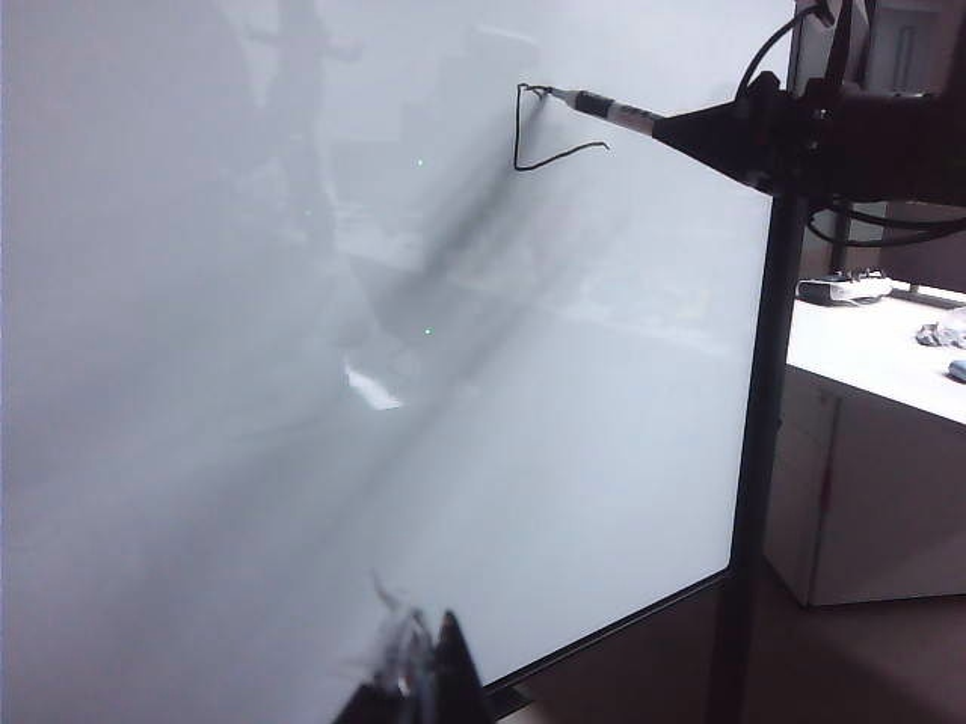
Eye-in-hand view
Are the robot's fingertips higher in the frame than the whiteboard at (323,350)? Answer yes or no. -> no
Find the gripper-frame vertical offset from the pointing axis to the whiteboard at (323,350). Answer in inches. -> down by 5 inches
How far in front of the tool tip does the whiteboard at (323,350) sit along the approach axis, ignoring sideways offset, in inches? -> ~13 inches
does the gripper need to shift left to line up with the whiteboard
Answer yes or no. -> yes
